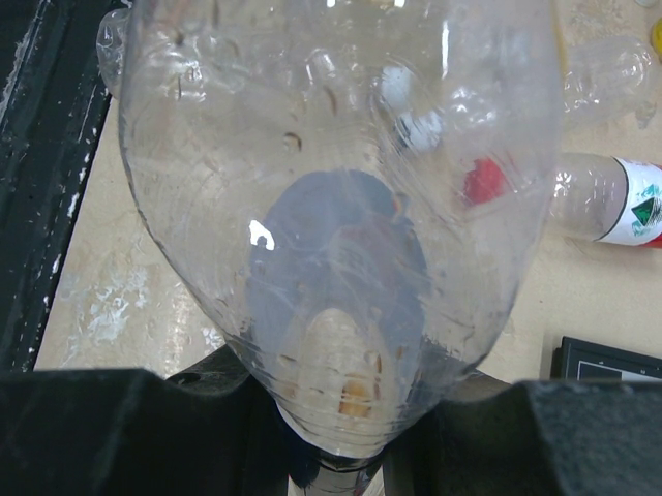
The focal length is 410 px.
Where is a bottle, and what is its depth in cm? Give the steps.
Location: (607, 198)
Opposite edges: (603, 241), (614, 158)
Size in the image = √((614 − 603)² + (241 − 158)²) = 84 px
Real size ≈ 6.2 cm
Depth = focal length × real size ÷ size in the image = 410 × 6.2 ÷ 84 = 30.3 cm
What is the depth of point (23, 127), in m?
0.289
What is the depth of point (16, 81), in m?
0.293
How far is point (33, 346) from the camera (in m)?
0.268
